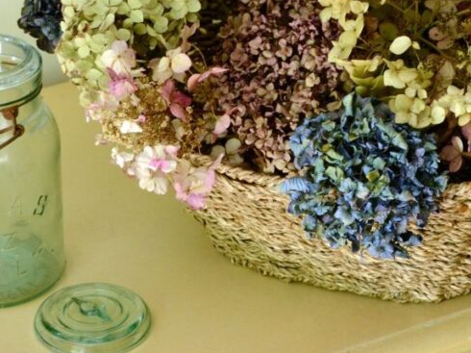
* **depth to the spot at (x=30, y=216):** 1.3 m
* **range the flower arrangement in basket at (x=354, y=45) to the green glass jar lid at (x=92, y=321):** 0.3 m
* **camera range to the metal wire clasp at (x=8, y=129):** 1.3 m
* **camera-to-flower arrangement in basket at (x=354, y=45) distance:** 1.2 m
* **lens-to-woven seagrass basket at (x=429, y=264) distance:** 1.3 m
* **camera depth of the green glass jar lid at (x=92, y=321):** 1.3 m
* **Euclidean distance the woven seagrass basket at (x=429, y=264) to the metal wire clasp at (x=8, y=129):** 0.3 m
* **the spot at (x=41, y=253) distance from lens:** 1.3 m
